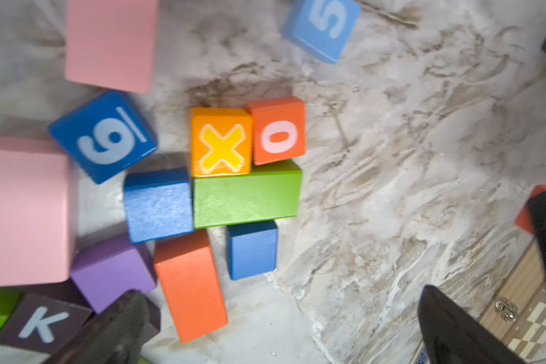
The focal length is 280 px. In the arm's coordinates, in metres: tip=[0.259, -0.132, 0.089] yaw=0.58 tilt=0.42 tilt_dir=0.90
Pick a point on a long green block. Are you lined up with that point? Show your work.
Long green block: at (260, 196)
Spot straight below the gripper: (236, 209)
Error right in the image ≈ 0.014 m
Error up in the image ≈ 0.004 m
Image right, in the arm's axes = (cos(yaw), sin(yaw)) = (cos(0.58), sin(0.58)) = (0.836, 0.548)
Image up, in the arm's axes = (-sin(yaw), cos(yaw)) = (-0.548, 0.836)
Move = error right × image right + error up × image up = 0.014 × (0.836, 0.548) + 0.004 × (-0.548, 0.836) = (0.010, 0.011) m
New position = tip + move = (0.259, -0.132) + (0.010, 0.011) = (0.269, -0.121) m
Length of the move = √(0.010² + 0.011²) = 0.015 m
Lined up (within 0.02 m)? 0.015 < 0.02, so yes
